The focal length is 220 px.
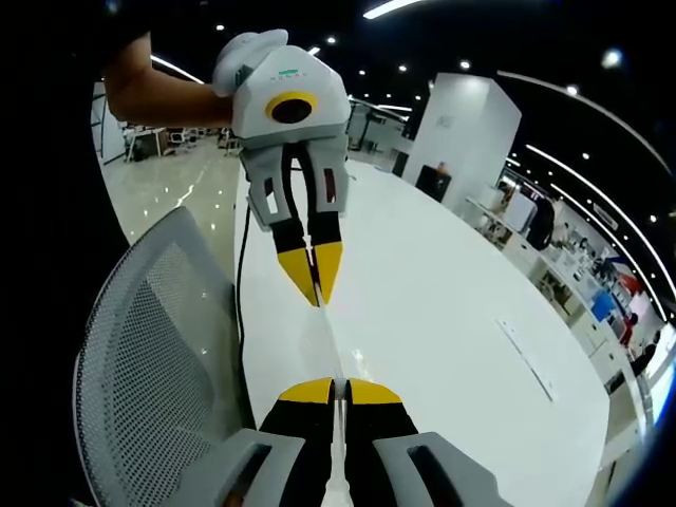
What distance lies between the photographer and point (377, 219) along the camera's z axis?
2.478 ft

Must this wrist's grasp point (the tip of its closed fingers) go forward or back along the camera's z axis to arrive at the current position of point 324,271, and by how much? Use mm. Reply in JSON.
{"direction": "forward", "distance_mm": 38}

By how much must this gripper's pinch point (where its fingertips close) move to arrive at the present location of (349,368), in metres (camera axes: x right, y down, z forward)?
(0.003, 0.081, 0.166)

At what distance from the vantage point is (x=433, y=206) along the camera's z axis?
46.78 inches

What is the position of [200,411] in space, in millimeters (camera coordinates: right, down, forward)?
(-144, 146, 165)

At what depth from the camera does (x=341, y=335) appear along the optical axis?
33.8cm

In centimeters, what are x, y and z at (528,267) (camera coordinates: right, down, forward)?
(169.8, -3.1, 146.7)

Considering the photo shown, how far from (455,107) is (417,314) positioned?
262.2 cm

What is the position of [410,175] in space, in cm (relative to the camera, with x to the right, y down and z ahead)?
(89.9, -119.9, 253.0)

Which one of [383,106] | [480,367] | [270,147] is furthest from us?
[383,106]

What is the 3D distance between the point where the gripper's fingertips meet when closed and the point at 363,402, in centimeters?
4.7

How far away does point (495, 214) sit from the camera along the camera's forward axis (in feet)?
6.301

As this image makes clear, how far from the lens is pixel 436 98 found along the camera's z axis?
1931 mm

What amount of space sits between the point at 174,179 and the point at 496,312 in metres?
4.081

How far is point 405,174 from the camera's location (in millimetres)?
2586

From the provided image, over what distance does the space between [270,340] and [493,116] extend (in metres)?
2.839

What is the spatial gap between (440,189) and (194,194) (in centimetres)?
303.0

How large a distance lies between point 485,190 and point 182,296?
2744mm

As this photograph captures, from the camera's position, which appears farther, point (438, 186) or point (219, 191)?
point (219, 191)

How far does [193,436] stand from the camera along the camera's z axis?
0.129 metres

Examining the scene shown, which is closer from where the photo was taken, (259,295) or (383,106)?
(259,295)

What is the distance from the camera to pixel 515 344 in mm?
417

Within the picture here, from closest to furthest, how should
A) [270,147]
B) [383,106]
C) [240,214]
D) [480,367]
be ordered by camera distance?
[270,147] < [480,367] < [240,214] < [383,106]

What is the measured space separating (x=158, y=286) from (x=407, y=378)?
1.179 feet

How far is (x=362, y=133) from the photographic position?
4.940m

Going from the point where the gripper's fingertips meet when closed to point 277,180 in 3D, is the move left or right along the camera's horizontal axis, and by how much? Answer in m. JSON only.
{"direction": "left", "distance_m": 0.056}

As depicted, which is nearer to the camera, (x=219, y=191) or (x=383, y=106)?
(x=219, y=191)
